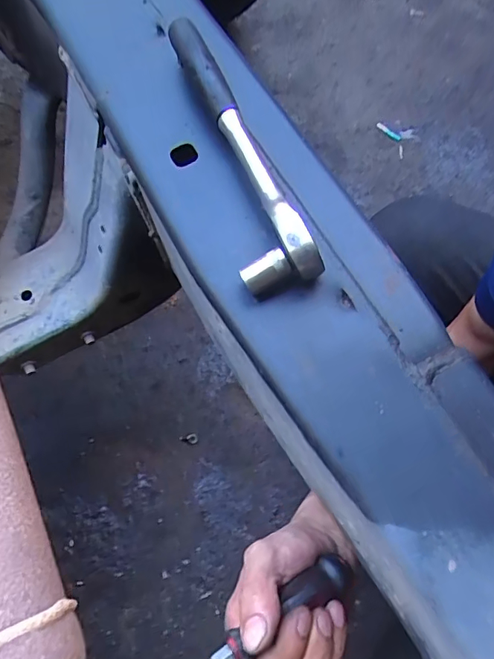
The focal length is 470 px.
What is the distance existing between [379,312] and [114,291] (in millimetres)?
276

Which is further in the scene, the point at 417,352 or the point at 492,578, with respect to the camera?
the point at 417,352

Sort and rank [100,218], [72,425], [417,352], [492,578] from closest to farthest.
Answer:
[492,578]
[417,352]
[100,218]
[72,425]

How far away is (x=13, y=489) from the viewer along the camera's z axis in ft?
0.942

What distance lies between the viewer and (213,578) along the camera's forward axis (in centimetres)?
70.3

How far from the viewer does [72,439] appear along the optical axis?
0.777 metres

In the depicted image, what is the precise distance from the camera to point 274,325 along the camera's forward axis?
0.844 ft

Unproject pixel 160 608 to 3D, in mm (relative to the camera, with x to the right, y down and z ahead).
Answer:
(-129, 415, 693)

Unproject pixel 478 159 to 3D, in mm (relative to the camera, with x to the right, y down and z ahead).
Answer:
(489, -359, 984)

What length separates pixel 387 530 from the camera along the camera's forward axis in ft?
0.705

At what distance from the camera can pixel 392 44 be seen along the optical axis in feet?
3.828

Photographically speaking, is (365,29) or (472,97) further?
(365,29)

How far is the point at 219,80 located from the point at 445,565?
0.957 ft

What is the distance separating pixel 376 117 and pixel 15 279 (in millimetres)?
894

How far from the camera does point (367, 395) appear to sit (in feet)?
0.782

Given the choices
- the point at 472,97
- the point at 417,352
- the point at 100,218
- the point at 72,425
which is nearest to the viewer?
the point at 417,352

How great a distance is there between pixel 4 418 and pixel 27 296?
0.597 feet

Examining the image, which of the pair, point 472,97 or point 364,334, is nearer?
point 364,334

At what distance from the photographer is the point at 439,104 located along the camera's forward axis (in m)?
1.058

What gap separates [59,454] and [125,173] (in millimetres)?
583

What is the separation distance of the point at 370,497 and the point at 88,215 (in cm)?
32.3

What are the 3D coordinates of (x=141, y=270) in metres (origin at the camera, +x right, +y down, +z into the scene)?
(-0.096, -0.054, 0.425)

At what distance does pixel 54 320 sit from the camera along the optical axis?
1.499ft
